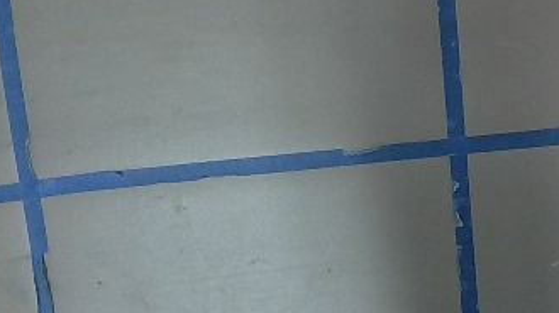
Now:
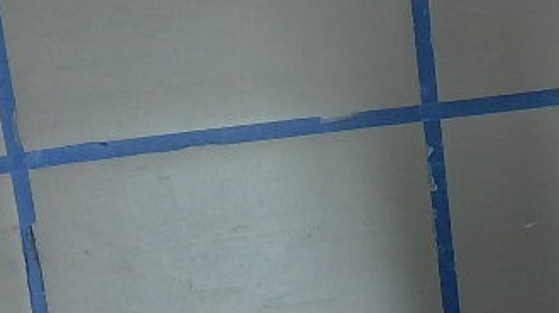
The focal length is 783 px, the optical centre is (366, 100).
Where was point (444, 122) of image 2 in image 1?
[471, 157]
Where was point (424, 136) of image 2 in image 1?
[449, 170]
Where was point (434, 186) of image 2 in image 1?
[459, 223]
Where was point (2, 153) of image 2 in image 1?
[14, 180]
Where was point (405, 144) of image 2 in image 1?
[430, 179]
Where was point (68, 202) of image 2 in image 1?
[82, 231]
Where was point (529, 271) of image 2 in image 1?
[553, 310]
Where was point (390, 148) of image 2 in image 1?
[414, 182]
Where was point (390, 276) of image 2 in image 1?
out of view
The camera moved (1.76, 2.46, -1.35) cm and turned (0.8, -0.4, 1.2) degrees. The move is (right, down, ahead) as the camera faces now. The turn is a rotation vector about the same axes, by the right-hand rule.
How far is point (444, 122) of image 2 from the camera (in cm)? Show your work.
In image 1: (471, 157)
Lens distortion: small
With the camera's turn undone = (471, 157) rotated by (-0.8, 0.4, -1.2) degrees = (478, 166)
Shift in y = 166 − 122 = 44 px
Pixels from centre = 166 − 100 = 66 px
Depth = (focal length × move down − pixels from centre × move ahead) / shift = (783 × 2.46 − 66 × (-1.35)) / 44 = (1926.18 − (-89.1)) / 44 = 2015.28 / 44 = 45.8 cm
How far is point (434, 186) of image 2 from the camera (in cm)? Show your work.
In image 1: (459, 223)
Lens distortion: small
With the camera's turn undone = (459, 223) rotated by (-0.8, 0.4, -1.2) degrees = (467, 232)
Shift in y = 232 − 186 = 46 px
Pixels from centre = 232 − 100 = 132 px
Depth = (focal length × move down − pixels from centre × move ahead) / shift = (783 × 2.46 − 132 × (-1.35)) / 46 = (1926.18 − (-178.2)) / 46 = 2104.38 / 46 = 45.7 cm
